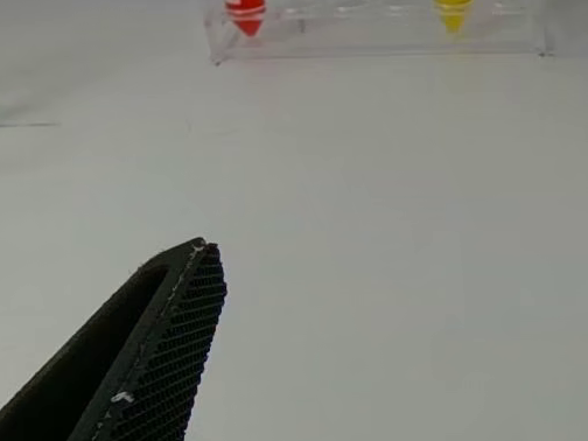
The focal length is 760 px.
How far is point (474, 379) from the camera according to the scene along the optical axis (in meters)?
0.278

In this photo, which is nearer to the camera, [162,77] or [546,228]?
[546,228]

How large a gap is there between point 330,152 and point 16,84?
25.2 cm

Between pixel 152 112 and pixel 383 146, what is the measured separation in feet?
0.513

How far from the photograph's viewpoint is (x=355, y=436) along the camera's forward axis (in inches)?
10.47

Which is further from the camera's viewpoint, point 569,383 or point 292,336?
point 292,336

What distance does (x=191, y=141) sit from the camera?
47.3 centimetres

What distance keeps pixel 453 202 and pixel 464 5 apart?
0.204 meters

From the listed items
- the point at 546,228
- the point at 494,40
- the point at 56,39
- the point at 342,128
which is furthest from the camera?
the point at 56,39

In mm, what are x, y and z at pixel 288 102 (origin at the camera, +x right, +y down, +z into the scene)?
(-1, -74, 500)

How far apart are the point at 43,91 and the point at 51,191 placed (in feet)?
0.457

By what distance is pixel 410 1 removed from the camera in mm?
587

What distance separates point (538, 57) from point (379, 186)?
0.192m

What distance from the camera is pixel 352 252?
1.172 ft

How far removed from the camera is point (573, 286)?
0.314m

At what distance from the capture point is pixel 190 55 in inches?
23.12

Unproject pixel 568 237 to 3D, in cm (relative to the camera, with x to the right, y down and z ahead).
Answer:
(12.9, 0.7, 34.3)

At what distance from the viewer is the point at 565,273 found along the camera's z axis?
32.2 centimetres

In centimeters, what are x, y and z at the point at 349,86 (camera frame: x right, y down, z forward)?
(3.8, -8.7, 51.0)

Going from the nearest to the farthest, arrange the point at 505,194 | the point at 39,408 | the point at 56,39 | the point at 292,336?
1. the point at 39,408
2. the point at 292,336
3. the point at 505,194
4. the point at 56,39

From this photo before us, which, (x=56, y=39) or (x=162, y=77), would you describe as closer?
(x=162, y=77)

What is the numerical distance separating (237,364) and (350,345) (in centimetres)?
4.5

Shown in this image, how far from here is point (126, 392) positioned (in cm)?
9.4
